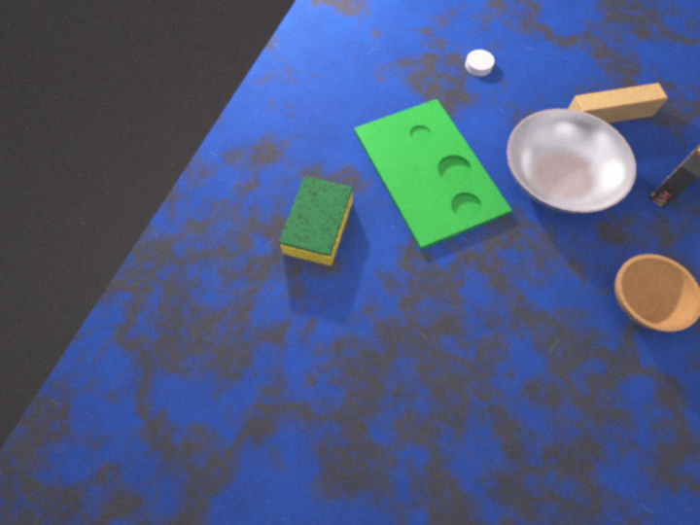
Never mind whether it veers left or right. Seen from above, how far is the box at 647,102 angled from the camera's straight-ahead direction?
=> 80°
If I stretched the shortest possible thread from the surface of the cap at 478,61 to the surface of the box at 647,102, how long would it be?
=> 12.5 cm
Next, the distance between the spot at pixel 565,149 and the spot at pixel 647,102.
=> 12.6 cm
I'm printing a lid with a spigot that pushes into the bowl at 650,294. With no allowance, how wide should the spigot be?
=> 8.1 cm
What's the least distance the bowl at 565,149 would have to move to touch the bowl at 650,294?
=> 6.5 cm
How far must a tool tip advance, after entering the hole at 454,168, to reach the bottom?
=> 0.7 cm
